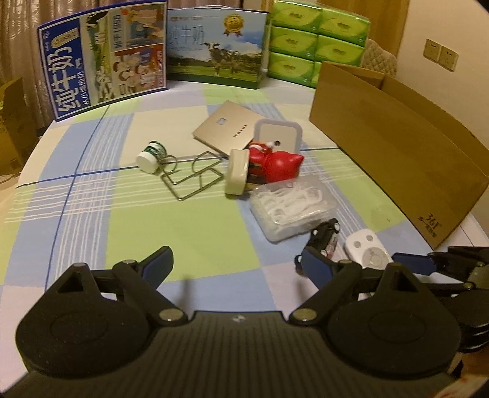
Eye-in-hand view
Input: Pushing it away from the image centre, which direction does the white remote control go: right or left?
(1) right (2) left
Output: (1) right
Input: Which way should the wrist shift in the image, left or right, to go from hovering above the red toy to hovering above the white remote control?
(1) right (2) left
Output: (1) right
